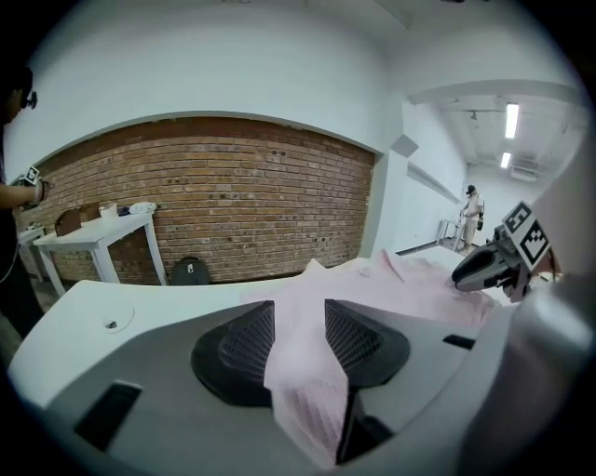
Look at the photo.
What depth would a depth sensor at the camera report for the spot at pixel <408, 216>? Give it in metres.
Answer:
~2.010 m
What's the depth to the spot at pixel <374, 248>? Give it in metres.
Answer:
~1.538 m
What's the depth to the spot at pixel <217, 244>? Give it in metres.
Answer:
~1.043 m
